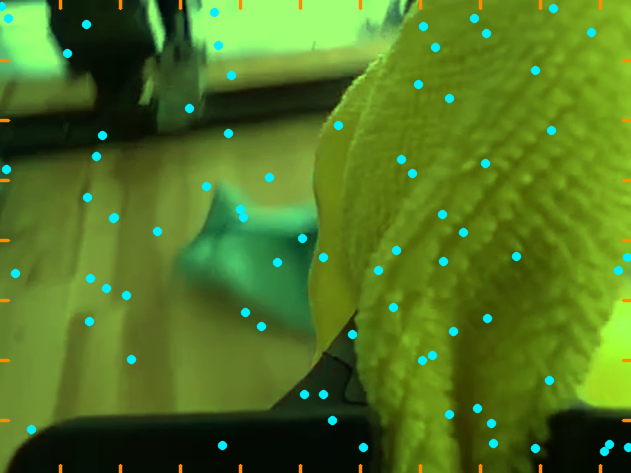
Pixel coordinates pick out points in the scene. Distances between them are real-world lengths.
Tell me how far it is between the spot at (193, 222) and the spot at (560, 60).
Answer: 0.450 m
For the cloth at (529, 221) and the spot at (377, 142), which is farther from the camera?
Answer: the spot at (377, 142)
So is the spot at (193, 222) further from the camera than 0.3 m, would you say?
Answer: yes
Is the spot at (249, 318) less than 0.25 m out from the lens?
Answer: no
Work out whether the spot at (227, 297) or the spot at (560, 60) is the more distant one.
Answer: the spot at (227, 297)
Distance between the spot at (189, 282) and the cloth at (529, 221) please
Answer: 0.401 m
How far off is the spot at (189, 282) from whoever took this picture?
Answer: 0.437 m
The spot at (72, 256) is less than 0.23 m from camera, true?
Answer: no
